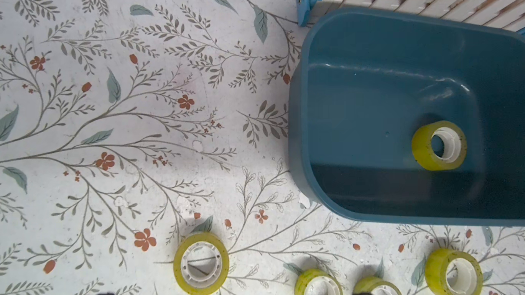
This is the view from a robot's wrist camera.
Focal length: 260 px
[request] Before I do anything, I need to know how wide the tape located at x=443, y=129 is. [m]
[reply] It's about 0.056 m across.
